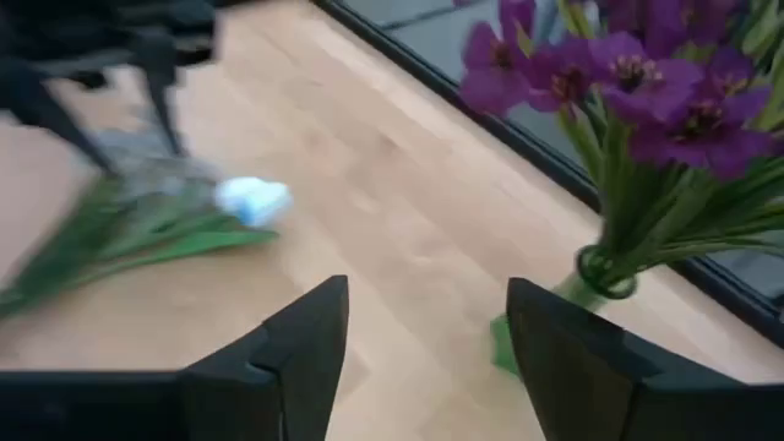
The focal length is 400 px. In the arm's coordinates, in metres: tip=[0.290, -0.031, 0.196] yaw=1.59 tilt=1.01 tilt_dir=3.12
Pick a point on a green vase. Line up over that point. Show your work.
Green vase: at (588, 276)
Where the gripper would land: (389, 433)
Gap right in the image ≈ 0.107 m
Gap up in the image ≈ 0.061 m
Image right, in the arm's axes = (cos(yaw), sin(yaw)) = (cos(1.59), sin(1.59)) = (-0.019, 1.000)
Image up, in the arm's axes = (-sin(yaw), cos(yaw)) = (-1.000, -0.019)
Move = gap right × image right + gap up × image up = 0.107 × (-0.019, 1.000) + 0.061 × (-1.000, -0.019) = (-0.063, 0.106) m
Goal = tip + move = (0.290, -0.031) + (-0.063, 0.106) = (0.227, 0.075) m
Length of the move = √((-0.063)² + 0.106²) = 0.123 m
Lined up already (within 0.02 m)? 0.123 ≥ 0.02, so no
